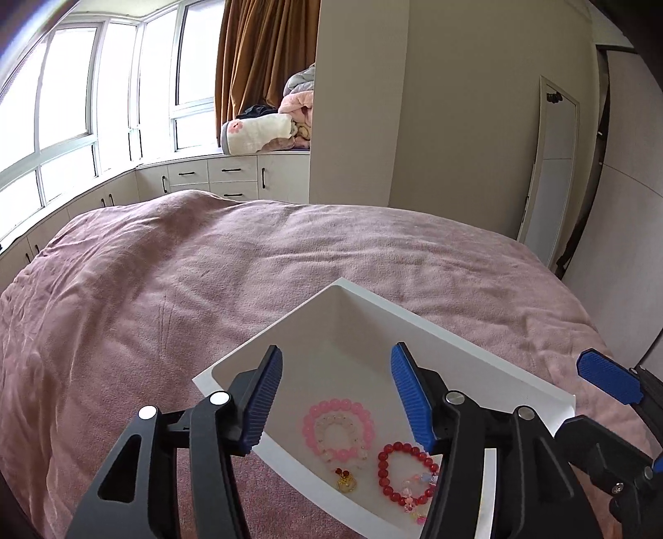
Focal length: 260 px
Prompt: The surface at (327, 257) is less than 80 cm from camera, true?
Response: Yes

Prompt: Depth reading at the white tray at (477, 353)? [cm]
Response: Around 19.6 cm

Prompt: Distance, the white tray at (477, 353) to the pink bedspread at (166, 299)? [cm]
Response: Around 40.1 cm

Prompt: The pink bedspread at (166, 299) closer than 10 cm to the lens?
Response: No

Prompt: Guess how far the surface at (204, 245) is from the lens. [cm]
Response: Around 44.9 cm

